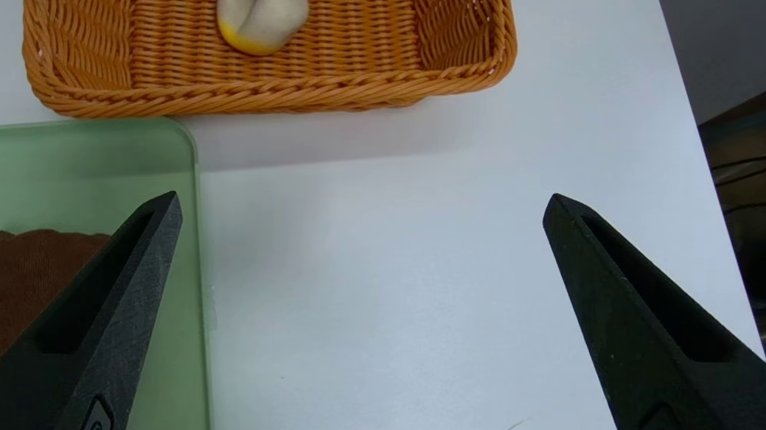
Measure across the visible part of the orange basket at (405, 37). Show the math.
Real size ~ 29.2 cm
Opposite edges: (24, 40), (515, 40)
Apparent size = 515 - 24 = 491 px
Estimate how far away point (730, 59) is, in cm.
68.4
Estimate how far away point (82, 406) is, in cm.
6.8
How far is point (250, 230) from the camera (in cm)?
35.0
